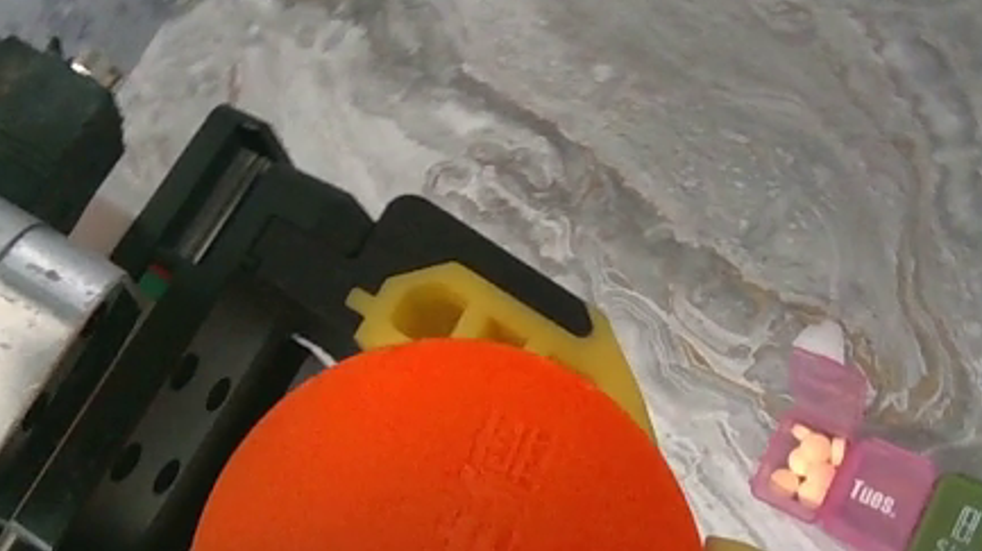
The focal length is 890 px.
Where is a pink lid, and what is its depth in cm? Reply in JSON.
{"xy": [826, 386], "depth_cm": 33.3}
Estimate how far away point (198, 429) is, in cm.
15.0
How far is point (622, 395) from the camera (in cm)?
14.3
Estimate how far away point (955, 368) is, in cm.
33.8
